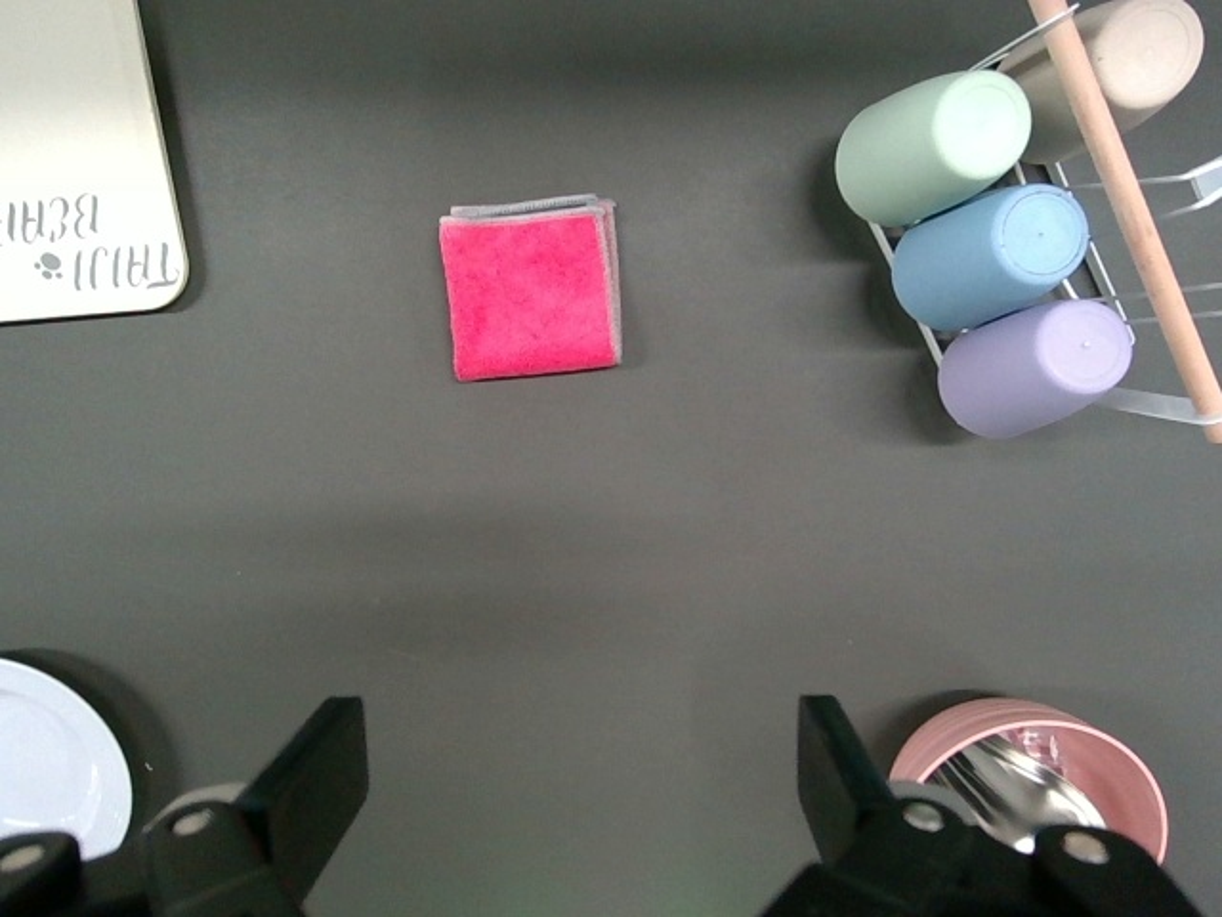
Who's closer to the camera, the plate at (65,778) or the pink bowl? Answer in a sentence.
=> That would be the pink bowl.
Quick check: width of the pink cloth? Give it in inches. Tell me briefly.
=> The pink cloth: about 4.8 inches.
